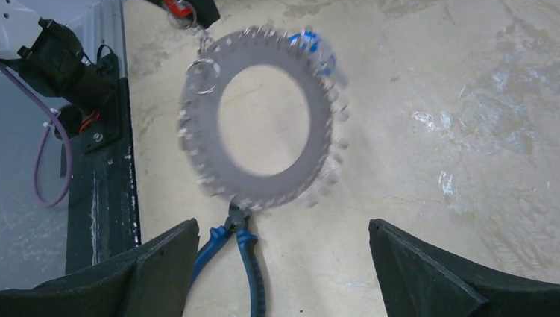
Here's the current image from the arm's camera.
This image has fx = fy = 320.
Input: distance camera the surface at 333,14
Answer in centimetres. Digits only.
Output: 46.0
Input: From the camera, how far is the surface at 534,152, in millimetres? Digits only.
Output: 298
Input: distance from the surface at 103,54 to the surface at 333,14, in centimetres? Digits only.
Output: 44.1
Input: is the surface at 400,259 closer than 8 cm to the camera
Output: no
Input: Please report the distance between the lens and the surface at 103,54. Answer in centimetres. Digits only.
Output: 61.8
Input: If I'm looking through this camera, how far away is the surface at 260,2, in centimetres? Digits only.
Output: 52.7
